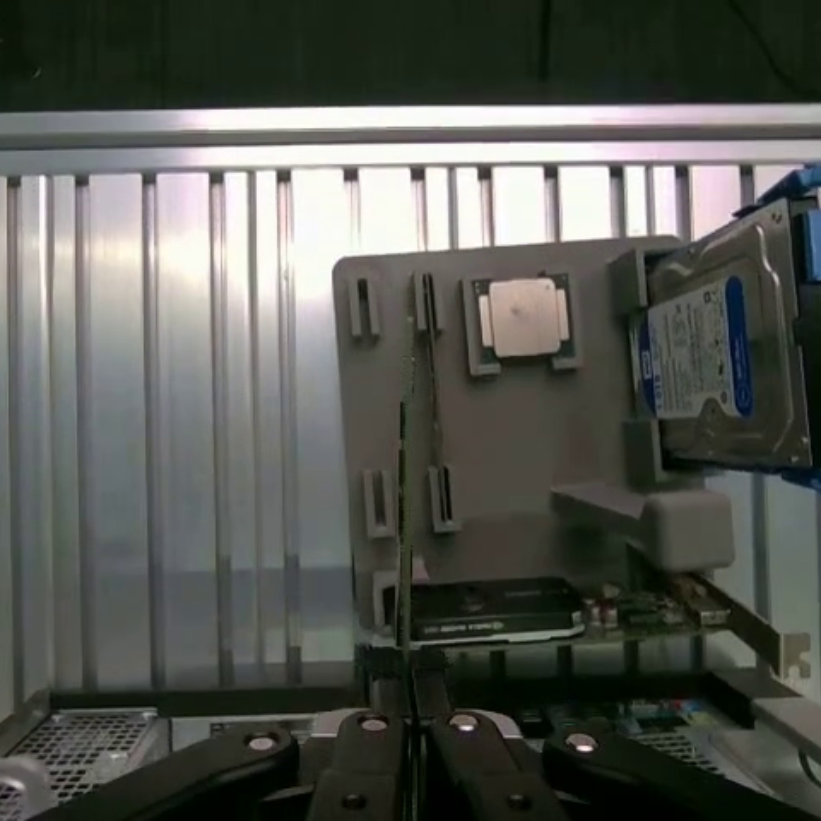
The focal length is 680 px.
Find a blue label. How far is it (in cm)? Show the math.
Pixel: (736, 300)
Opposite edges: (732, 277), (745, 415)
Apparent span = sqrt((745 - 732)^2 + (415 - 277)^2) = 139 px
Real span ≈ 5.8 cm
Distance = focal length * real span / apparent span = 680 * 5.8 / 139 = 28.4 cm
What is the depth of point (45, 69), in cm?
123.9
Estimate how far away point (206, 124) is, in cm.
39.6
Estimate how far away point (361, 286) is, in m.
0.38
